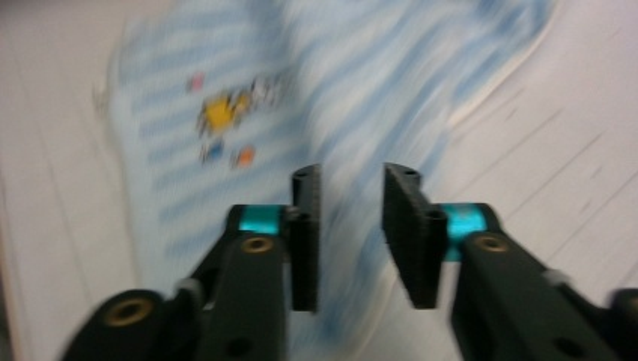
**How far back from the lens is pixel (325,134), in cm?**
16.3 centimeters or so.

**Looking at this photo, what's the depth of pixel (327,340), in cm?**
11.3 centimeters, roughly.

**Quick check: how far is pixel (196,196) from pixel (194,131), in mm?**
Approximately 42 millimeters.

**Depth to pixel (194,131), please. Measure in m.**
Looks like 0.174 meters.

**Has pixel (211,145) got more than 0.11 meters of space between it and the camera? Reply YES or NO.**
YES

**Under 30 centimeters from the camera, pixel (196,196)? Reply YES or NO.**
YES

